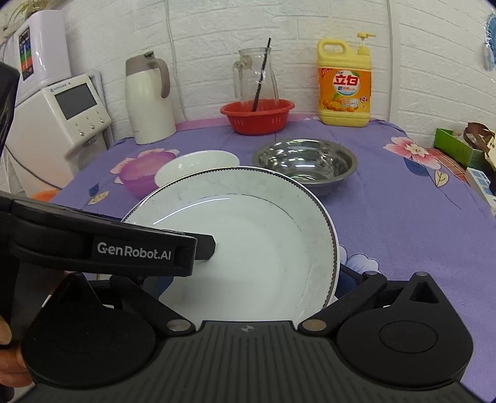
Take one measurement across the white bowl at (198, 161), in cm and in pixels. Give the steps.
Real size ≈ 11.1 cm
Edges: (155, 175), (233, 154)
Size in pixels = √((233 - 155)² + (175 - 154)²) = 81 px
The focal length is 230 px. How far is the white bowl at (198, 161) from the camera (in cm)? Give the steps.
Depth = focal length × real size / size in pixels = 230 × 11.1 / 81 = 31.5 cm
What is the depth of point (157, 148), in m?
0.536
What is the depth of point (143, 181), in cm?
31.0
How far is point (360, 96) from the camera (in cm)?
49.4
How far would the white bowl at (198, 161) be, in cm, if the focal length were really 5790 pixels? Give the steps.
Depth = focal length × real size / size in pixels = 5790 × 11.1 / 81 = 793.4 cm
